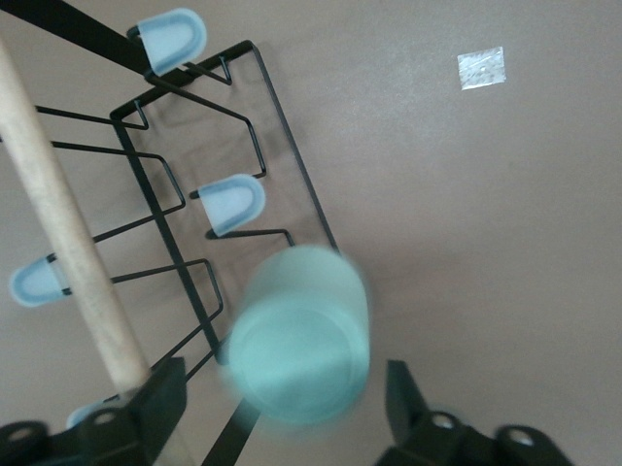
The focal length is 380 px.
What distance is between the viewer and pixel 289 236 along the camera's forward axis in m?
0.302

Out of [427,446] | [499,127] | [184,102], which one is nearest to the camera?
[427,446]

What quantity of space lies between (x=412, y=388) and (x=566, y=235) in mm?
215

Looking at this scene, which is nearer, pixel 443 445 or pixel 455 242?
pixel 443 445

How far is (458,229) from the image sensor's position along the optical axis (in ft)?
0.926

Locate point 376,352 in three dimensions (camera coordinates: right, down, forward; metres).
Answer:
(0.052, 0.097, 0.308)

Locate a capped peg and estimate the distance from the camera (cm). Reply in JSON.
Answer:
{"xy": [233, 203], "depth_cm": 14.9}

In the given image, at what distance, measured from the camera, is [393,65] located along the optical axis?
0.893ft

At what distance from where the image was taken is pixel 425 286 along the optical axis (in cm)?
29.3

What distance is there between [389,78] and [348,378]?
21.3cm

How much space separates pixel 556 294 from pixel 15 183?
46.2cm

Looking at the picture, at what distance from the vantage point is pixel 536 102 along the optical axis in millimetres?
260

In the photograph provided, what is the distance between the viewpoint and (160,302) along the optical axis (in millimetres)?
334

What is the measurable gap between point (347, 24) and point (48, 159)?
223 mm

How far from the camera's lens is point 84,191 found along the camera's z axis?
329mm

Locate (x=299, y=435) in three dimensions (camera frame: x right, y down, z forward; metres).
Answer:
(-0.012, 0.178, 0.330)

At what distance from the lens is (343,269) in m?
0.263

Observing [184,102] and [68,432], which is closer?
[68,432]
